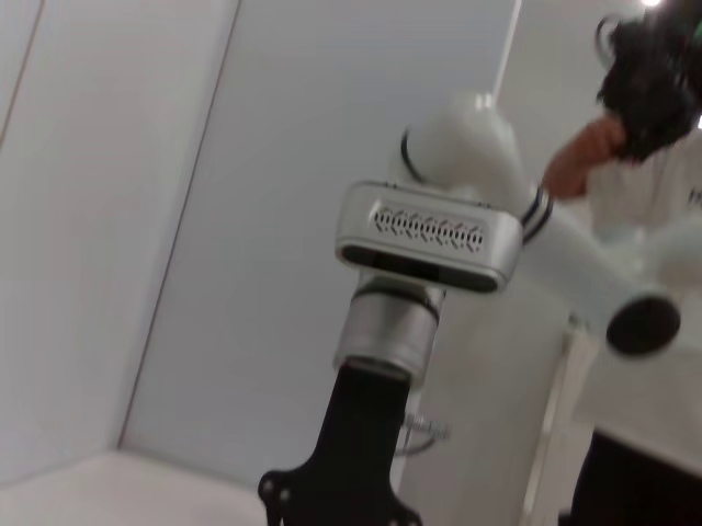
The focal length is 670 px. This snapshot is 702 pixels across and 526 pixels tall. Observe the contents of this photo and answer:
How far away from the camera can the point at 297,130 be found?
0.96 m

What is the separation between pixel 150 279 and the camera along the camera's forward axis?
3.042 ft

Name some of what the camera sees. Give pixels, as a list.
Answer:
- person (647,99)

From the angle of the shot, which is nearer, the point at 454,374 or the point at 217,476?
the point at 217,476

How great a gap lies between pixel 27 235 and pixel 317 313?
404mm

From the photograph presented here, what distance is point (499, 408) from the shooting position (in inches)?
75.14

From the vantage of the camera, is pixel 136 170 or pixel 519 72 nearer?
pixel 136 170

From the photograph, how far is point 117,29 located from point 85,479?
52.3 cm

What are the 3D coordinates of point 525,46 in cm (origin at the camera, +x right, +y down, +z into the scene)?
(50.0, -60.5, 185.2)

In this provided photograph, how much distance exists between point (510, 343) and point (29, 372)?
4.758ft

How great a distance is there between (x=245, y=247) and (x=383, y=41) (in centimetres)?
35.2

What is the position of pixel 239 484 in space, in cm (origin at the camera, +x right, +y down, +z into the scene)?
(-14.4, 30.3, 93.0)

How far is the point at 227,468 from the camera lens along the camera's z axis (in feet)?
3.07

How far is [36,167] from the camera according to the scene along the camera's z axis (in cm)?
63.9

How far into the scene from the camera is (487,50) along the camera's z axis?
932 mm

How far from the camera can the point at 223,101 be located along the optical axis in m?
0.97

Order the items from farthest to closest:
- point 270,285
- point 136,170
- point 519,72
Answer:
point 519,72 → point 270,285 → point 136,170

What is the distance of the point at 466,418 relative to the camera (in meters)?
1.91
